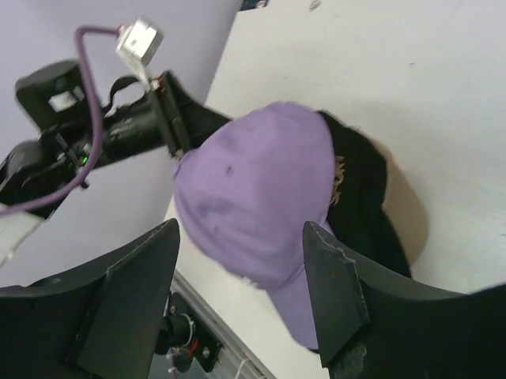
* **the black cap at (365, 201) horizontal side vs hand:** right
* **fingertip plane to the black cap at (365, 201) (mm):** 90
